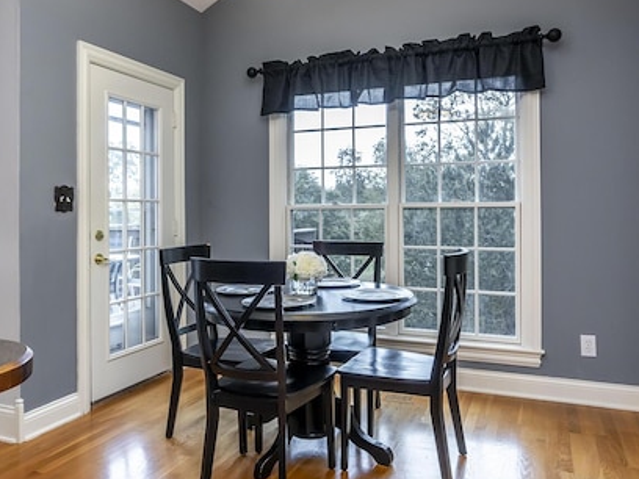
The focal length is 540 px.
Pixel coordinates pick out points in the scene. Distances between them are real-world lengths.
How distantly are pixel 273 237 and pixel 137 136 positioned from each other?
3.83 feet

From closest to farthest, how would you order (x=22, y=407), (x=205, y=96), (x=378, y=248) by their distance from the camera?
(x=22, y=407)
(x=378, y=248)
(x=205, y=96)

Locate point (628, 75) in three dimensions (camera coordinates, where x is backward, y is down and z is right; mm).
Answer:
(-3043, -922, 1738)

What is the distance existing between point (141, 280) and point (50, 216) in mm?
862

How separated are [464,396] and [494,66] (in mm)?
2004

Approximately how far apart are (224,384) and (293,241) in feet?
5.78

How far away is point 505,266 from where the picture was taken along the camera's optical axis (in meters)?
3.40

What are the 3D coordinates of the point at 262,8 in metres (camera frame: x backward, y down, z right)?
(-3.91, -1.70, -0.42)

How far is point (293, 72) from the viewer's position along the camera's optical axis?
375 centimetres

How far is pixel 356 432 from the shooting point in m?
2.55

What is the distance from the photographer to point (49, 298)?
2.89 m

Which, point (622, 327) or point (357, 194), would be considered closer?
point (622, 327)

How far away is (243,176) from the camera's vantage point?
4.05 m

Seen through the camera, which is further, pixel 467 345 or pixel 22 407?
pixel 467 345

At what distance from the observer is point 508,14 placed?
129 inches

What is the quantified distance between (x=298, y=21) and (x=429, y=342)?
2.40m

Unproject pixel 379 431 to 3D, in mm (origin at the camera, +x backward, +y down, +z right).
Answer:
(-2845, 985, 310)

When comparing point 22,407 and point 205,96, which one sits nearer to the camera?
point 22,407

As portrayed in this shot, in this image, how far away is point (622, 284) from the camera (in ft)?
10.3

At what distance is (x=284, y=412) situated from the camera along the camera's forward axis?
2.08 m

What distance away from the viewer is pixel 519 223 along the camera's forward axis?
3.33 m

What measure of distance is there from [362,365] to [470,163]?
1641 millimetres

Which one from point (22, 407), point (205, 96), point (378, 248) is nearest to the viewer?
point (22, 407)
